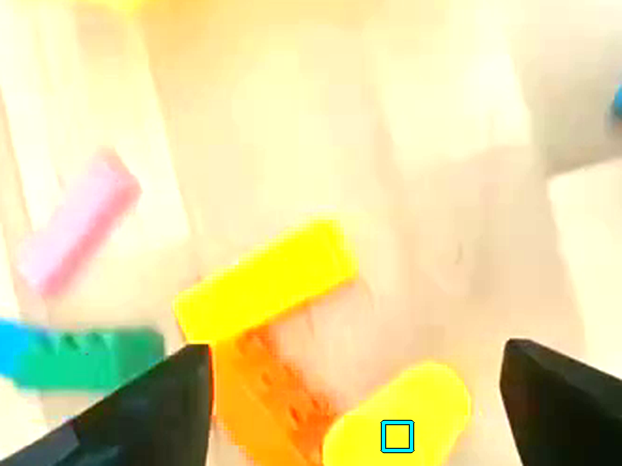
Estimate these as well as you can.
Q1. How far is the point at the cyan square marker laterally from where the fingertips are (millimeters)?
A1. 15 mm to the right

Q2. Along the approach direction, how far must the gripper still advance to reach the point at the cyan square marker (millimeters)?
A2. 37 mm

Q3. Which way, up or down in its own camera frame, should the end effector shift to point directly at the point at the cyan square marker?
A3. down

